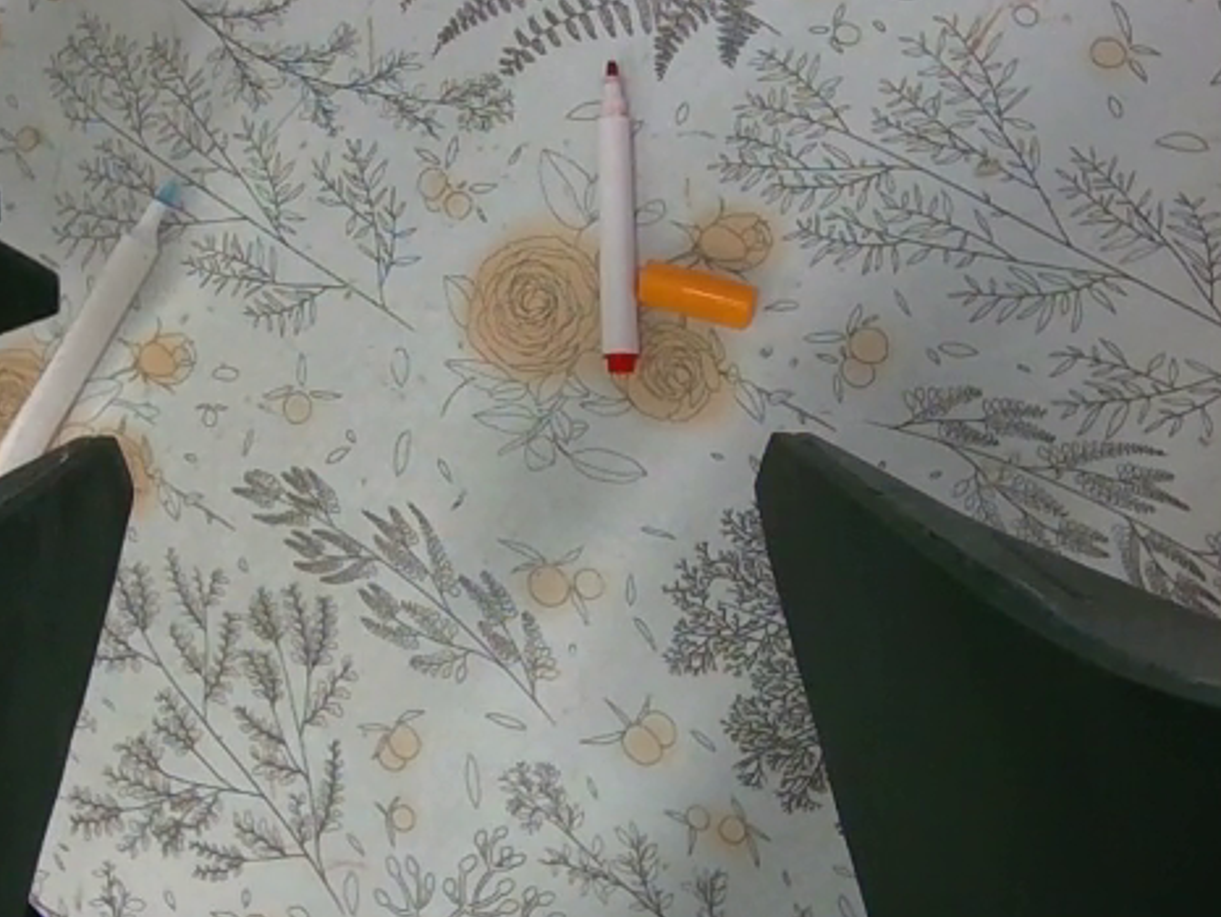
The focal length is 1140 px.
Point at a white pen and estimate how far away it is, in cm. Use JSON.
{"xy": [619, 187], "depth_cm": 31.3}
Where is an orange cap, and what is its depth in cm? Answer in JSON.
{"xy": [703, 294], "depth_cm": 30.1}
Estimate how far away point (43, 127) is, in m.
0.371
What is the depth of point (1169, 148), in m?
0.285
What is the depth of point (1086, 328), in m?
0.285
